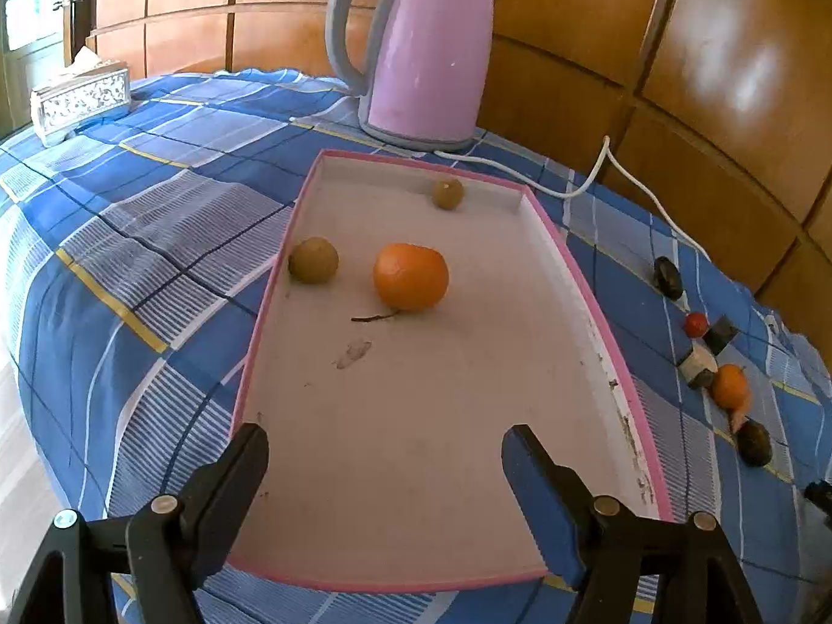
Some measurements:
the round orange citrus fruit @ 409,274 range from camera (centimetres) = 19
the round orange citrus fruit @ 409,274 real width (centimetres) = 4
front-most of the pink kettle, the dull green-brown round fruit @ 314,261 = dull green-brown round fruit
